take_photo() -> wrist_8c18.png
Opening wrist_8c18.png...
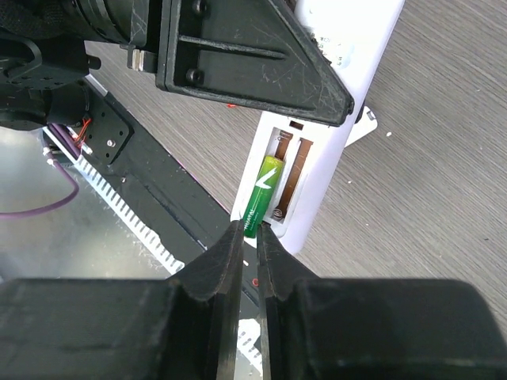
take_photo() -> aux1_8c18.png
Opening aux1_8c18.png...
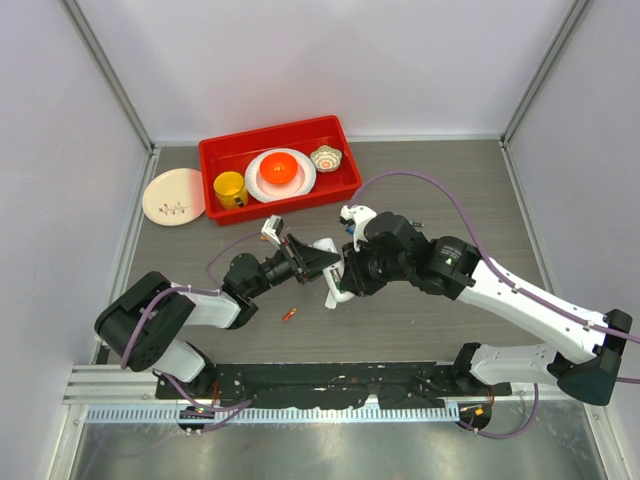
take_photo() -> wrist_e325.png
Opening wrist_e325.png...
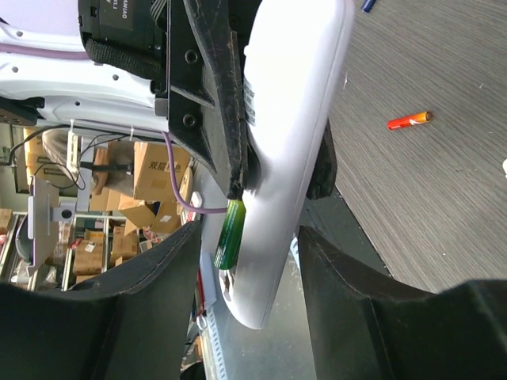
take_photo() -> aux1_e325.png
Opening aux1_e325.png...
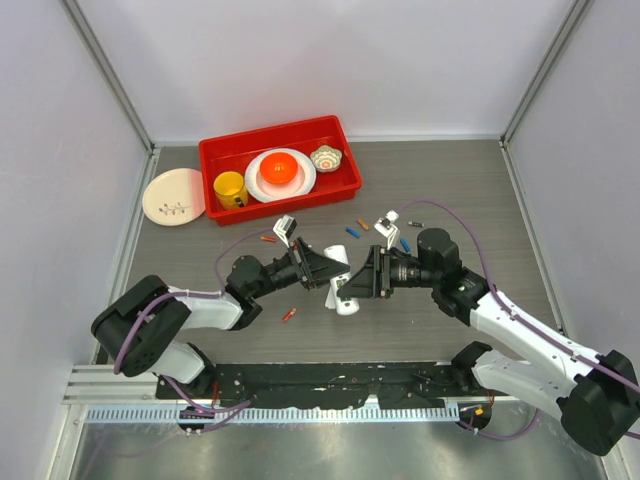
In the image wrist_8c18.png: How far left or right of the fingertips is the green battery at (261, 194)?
Right 0.006 metres
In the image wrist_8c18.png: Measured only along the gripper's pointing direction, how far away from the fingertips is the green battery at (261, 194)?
0.016 metres
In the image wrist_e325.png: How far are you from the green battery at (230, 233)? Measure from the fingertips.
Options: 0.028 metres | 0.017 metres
0.017 metres
